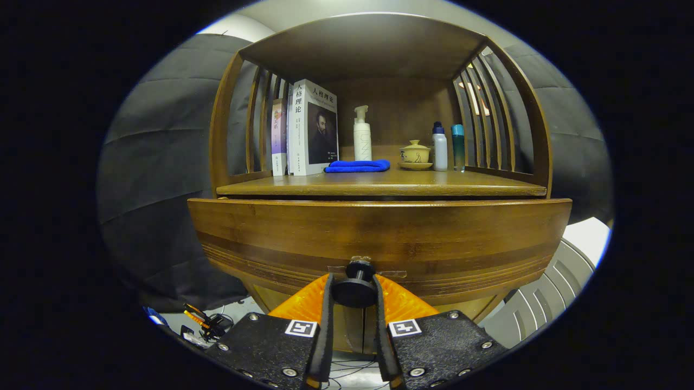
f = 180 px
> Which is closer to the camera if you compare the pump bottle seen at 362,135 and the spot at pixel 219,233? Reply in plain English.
Looking at the pump bottle seen at 362,135 and the spot at pixel 219,233, what sits nearer the lens is the spot at pixel 219,233.
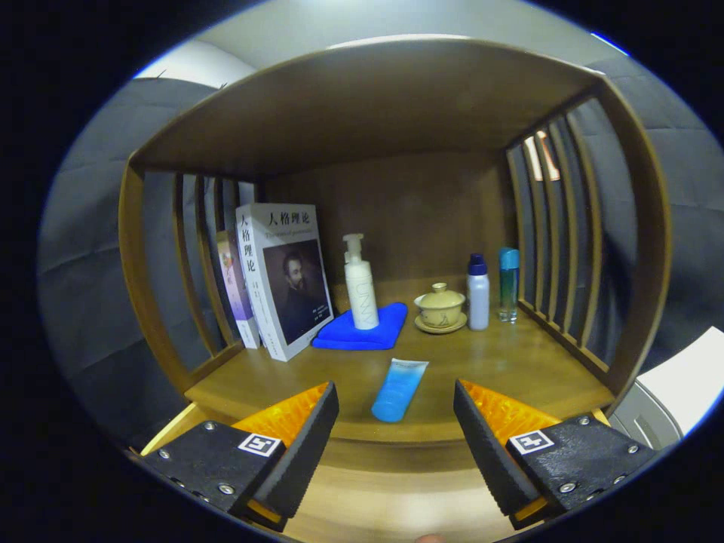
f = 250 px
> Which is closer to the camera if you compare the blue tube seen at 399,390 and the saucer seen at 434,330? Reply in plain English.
Looking at the blue tube seen at 399,390 and the saucer seen at 434,330, what sits nearer the lens is the blue tube.
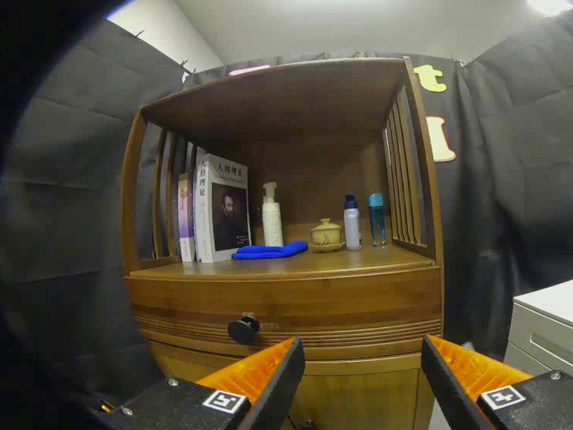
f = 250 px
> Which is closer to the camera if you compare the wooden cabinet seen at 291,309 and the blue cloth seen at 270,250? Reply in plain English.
Looking at the wooden cabinet seen at 291,309 and the blue cloth seen at 270,250, what sits nearer the lens is the wooden cabinet.
